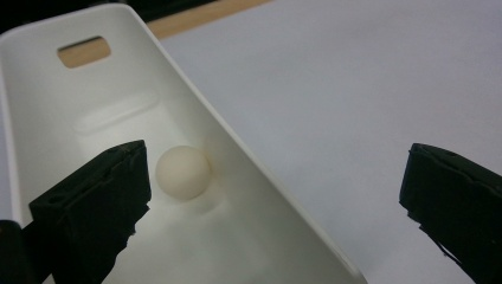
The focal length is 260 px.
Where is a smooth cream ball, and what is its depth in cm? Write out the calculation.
Pixel: (181, 169)
Endpoints: (155, 172), (210, 172)
Span in the image = 210 − 155 = 55 px
Real span ≈ 4.0 cm
Depth = focal length × real span / span in the image = 260 × 4.0 / 55 = 18.9 cm
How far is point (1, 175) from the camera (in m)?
0.226
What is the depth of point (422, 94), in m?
0.274
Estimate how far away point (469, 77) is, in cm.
28.9
